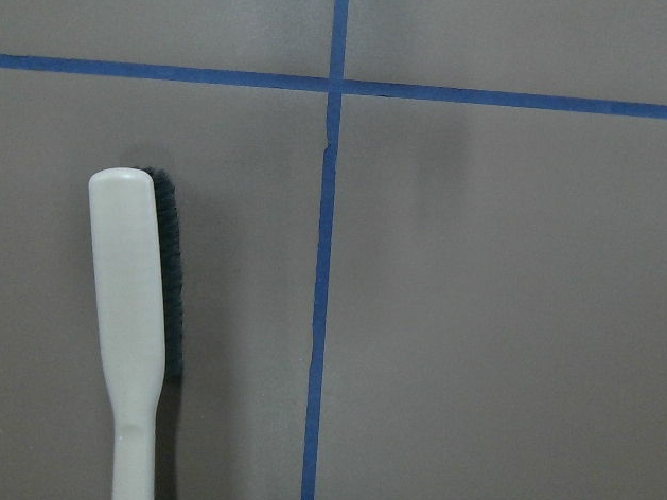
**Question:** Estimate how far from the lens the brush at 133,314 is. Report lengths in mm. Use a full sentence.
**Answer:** Relative to the camera, the brush at 133,314 sits at a depth of 310 mm.

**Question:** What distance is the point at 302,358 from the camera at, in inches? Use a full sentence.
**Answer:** Relative to the camera, the point at 302,358 sits at a depth of 14.1 in.

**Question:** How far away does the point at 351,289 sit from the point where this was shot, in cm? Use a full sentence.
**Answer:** The point at 351,289 has a depth from the camera of 35.7 cm.

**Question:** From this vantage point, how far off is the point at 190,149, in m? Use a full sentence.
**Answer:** The camera sees the point at 190,149 at a depth of 0.345 m.

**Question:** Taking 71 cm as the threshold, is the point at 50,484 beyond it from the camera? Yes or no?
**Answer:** no

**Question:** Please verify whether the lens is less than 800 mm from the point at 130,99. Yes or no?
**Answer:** yes

